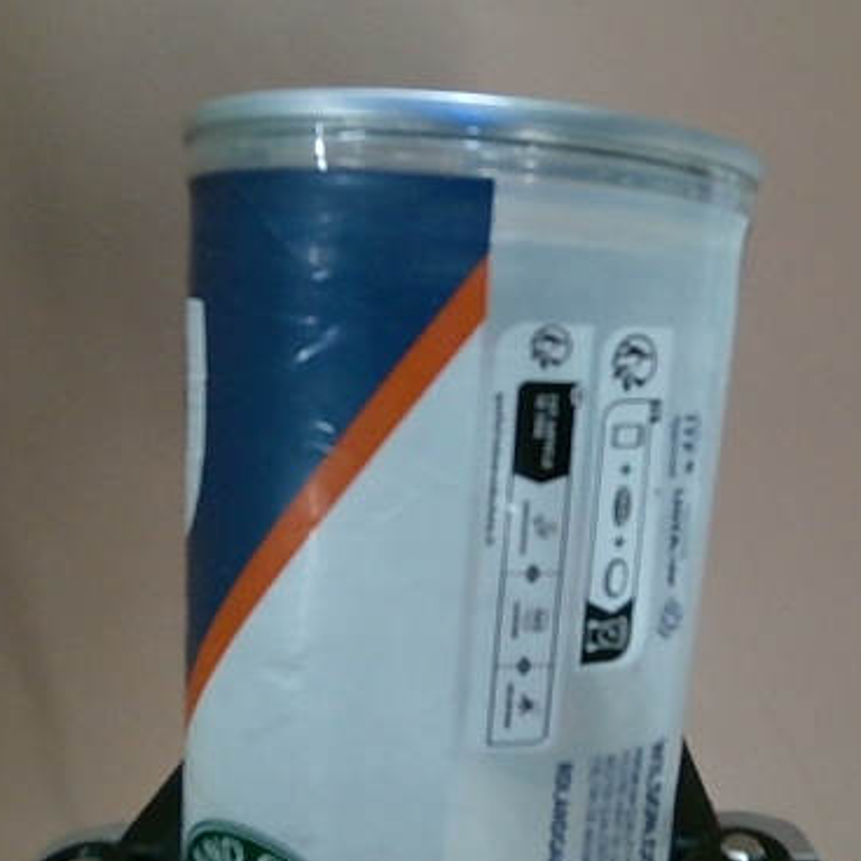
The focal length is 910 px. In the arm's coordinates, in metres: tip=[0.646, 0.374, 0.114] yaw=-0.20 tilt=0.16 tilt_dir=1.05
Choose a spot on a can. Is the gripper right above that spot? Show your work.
Can: pixel (462, 298)
Where the gripper would land: (442, 761)
Error right in the image ≈ 0.003 m
Error up in the image ≈ 0.070 m
Image right, in the arm's axes = (cos(yaw), sin(yaw)) = (cos(-0.20), sin(-0.20)) = (0.980, -0.199)
Image up, in the arm's axes = (-sin(yaw), cos(yaw)) = (0.199, 0.980)
Move = error right × image right + error up × image up = 0.003 × (0.980, -0.199) + 0.070 × (0.199, 0.980) = (0.017, 0.068) m
New position = tip + move = (0.646, 0.374) + (0.017, 0.068) = (0.663, 0.442) m
Length of the move = √(0.017² + 0.068²) = 0.070 m
Lined up (within 0.02 m)? 0.070 ≥ 0.02, so no
